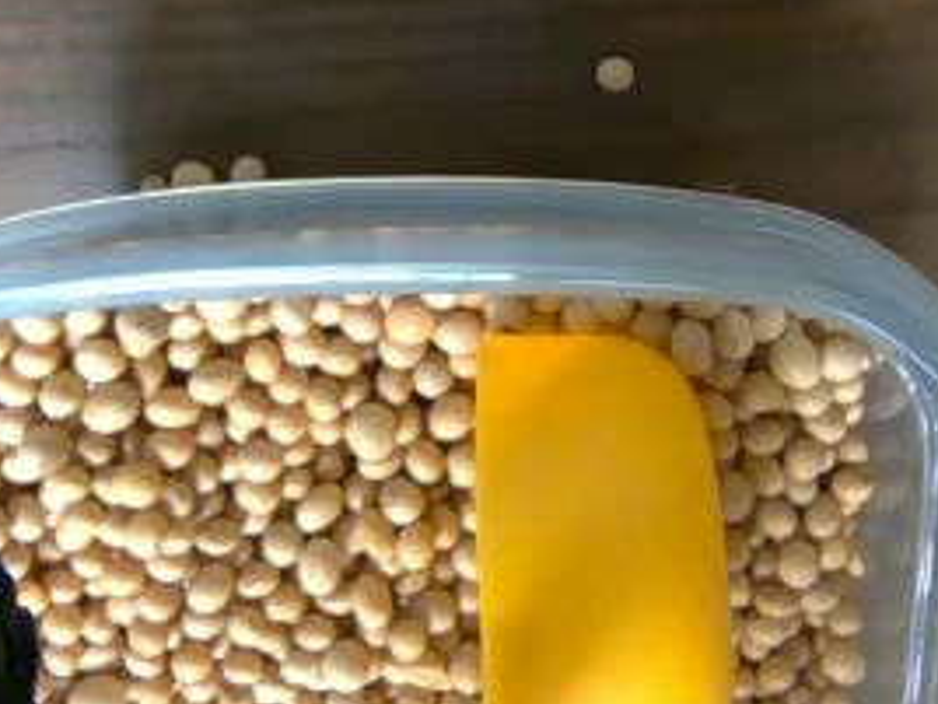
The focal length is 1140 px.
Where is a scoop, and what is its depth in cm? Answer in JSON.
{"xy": [596, 467], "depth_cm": 14.6}
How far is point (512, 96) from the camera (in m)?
0.204
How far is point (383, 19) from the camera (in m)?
0.199
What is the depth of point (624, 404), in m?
0.152
